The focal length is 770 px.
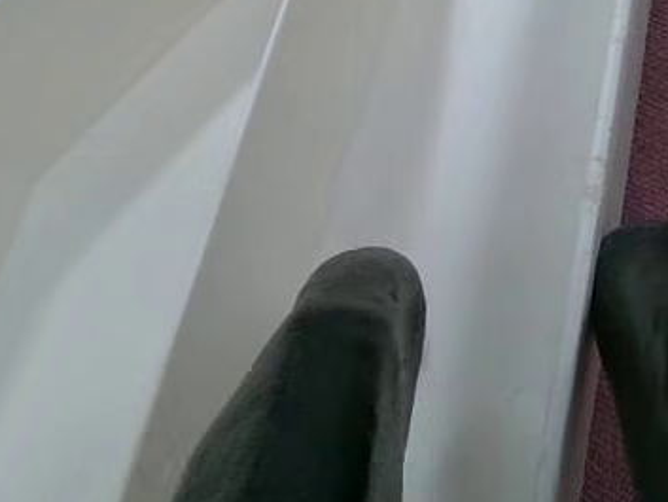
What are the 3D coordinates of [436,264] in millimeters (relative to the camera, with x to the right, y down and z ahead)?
(20, 2, 148)

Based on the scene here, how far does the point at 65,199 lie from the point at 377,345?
0.134 metres

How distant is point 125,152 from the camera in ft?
0.617

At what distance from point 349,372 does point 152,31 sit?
0.147 meters

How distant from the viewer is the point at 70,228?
185 millimetres

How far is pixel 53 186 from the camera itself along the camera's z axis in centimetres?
19.0

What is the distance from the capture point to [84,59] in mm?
188

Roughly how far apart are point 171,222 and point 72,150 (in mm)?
38

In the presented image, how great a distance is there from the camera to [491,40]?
171 millimetres

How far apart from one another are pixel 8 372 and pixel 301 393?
12.7 cm

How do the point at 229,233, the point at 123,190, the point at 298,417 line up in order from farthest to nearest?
the point at 123,190, the point at 229,233, the point at 298,417

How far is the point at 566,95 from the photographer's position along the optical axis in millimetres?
159

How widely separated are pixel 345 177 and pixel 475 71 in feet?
0.126

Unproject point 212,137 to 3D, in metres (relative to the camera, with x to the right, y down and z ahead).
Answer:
(-0.027, -0.026, 0.178)

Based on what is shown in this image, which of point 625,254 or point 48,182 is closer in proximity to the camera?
point 625,254

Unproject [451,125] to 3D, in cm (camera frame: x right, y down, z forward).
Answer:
(2.5, -2.7, 16.3)

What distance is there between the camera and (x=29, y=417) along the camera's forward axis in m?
0.168

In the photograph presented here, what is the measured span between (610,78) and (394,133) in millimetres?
52

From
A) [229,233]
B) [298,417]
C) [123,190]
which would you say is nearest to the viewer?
[298,417]

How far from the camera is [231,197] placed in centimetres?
13.6

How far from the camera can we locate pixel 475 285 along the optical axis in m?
0.145

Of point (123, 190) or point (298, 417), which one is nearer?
point (298, 417)

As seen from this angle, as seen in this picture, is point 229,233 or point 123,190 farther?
point 123,190
